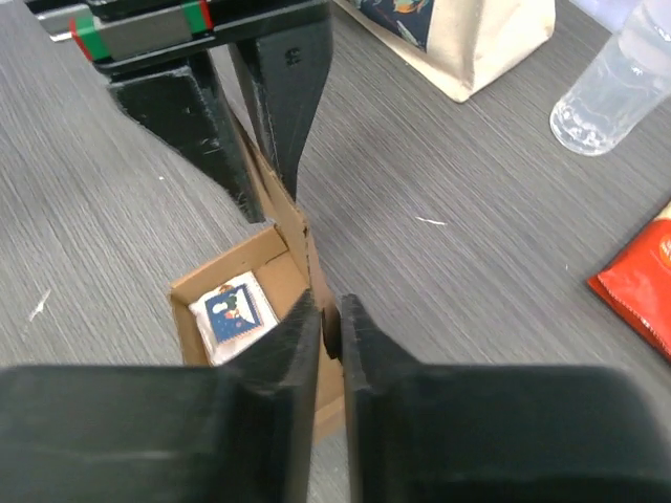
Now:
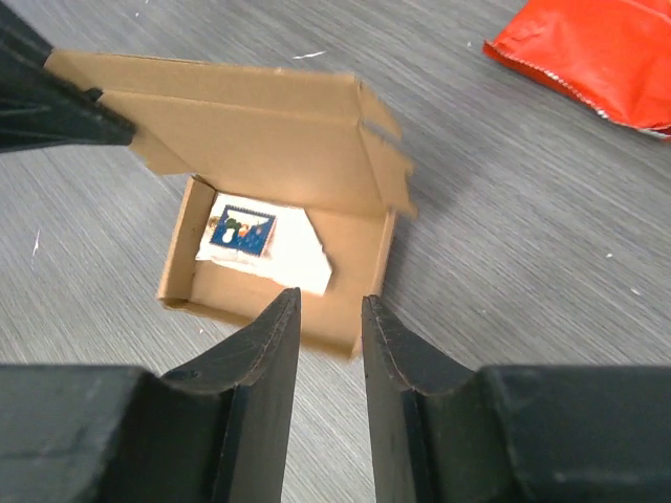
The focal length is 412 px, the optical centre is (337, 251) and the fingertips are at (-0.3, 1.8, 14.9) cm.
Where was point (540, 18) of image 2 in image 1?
[632, 274]
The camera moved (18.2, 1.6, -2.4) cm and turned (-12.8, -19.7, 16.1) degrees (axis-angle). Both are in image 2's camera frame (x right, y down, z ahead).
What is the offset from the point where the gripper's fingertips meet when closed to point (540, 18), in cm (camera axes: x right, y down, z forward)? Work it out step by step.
In image 1: (632, 274)
Lens distortion: small
Without the rotation = (632, 274) rotated by (12.8, 19.7, -16.1) degrees = (930, 20)
Parallax in x = 930 - 540 = 390 px
Pixels from centre = 930 - 337 = 593 px
Depth = (focal length × move right - pixels from centre × move ahead) / parallax = (412 × 18.2 - 593 × (-2.4)) / 390 = (7498.4 - (-1423.2)) / 390 = 8921.6 / 390 = 22.9 cm
Right of the camera ≈ 11.5 cm
Down from the camera ≈ -13.1 cm
Offset = (right, down, depth) - fingertips = (11.5, -13.1, 22.9) - (-0.3, 1.8, 14.9) = (11.8, -14.9, 8.0) cm
Would closing now pinch that exact spot? no
